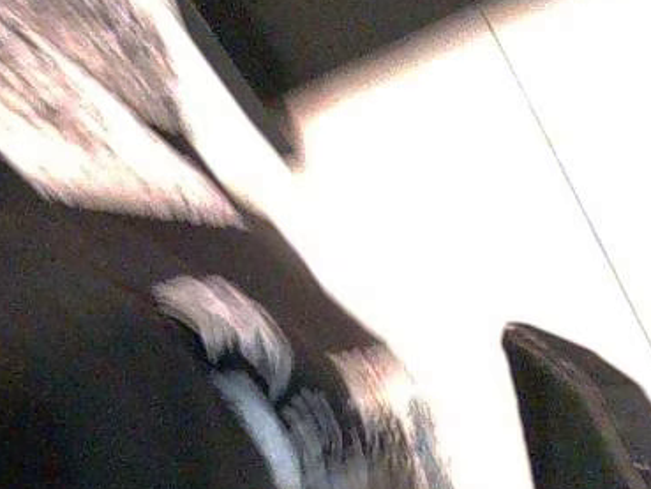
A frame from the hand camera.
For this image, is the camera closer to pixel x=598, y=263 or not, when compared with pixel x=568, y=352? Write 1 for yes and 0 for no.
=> 0
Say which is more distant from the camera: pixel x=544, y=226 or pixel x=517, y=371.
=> pixel x=544, y=226
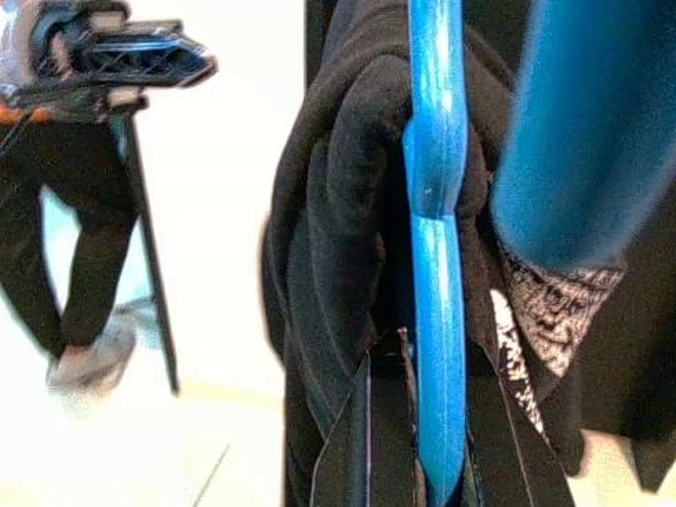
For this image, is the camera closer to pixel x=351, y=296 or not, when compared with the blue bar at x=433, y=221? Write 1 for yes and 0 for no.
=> 0
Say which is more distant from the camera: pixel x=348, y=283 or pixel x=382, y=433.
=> pixel x=348, y=283
